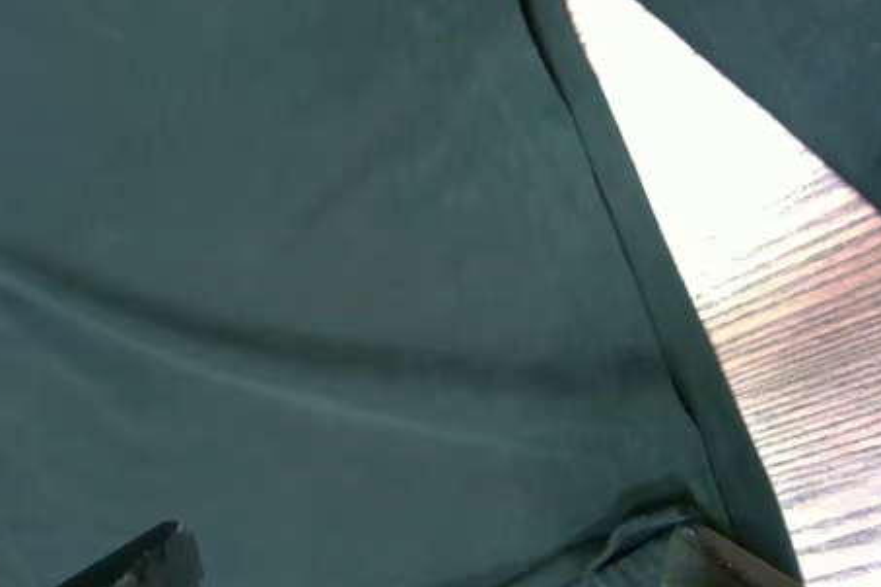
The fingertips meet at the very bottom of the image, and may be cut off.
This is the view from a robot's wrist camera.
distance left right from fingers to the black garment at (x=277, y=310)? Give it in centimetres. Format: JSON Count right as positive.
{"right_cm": -7.0}
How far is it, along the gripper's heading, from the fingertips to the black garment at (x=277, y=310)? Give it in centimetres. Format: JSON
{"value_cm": 18.8}
